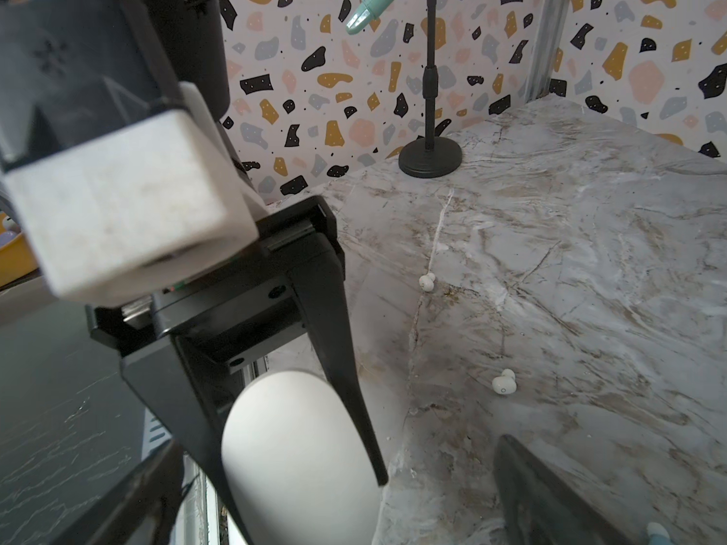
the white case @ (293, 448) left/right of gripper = left
